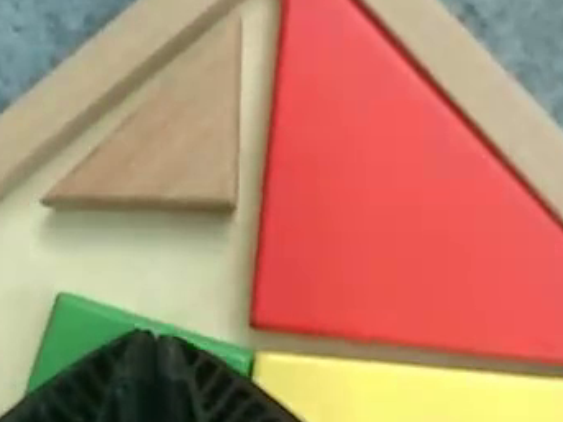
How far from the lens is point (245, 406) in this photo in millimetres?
102

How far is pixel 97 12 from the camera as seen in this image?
146 mm

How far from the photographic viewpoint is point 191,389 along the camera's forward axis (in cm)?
10.5

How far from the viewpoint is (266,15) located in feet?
0.476

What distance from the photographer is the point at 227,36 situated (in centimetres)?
14.2

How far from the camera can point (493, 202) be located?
138 millimetres

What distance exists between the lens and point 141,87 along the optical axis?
14.3 centimetres

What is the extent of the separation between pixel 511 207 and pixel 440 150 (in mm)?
16

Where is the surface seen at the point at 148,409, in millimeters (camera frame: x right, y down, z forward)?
(-20, 30, 111)

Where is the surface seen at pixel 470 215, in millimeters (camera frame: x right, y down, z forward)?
(34, 1, 138)

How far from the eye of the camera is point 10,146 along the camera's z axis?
0.140 metres

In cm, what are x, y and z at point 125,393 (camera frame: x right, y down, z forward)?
(-2.3, 2.7, 10.6)

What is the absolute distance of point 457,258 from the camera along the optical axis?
0.137 m
